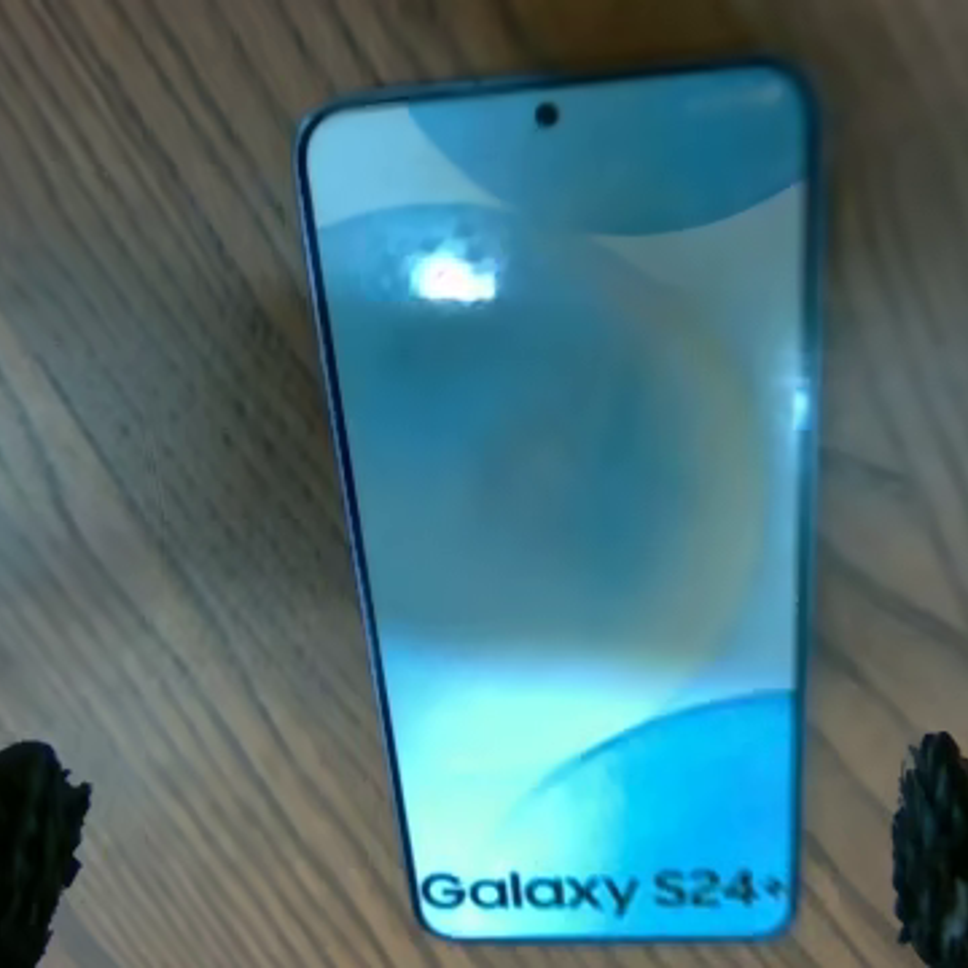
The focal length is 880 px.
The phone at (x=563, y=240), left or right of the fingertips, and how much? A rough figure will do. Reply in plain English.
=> Seen from the wrist camera, the phone at (x=563, y=240) is offset from the fingertips by 1 centimeter right.
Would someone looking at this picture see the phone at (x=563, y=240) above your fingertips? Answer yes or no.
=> Yes.
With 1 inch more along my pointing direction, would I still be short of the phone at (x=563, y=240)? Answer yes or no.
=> yes
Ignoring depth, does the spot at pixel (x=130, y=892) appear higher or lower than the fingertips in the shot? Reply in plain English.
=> The spot at pixel (x=130, y=892) is lower in the shot.
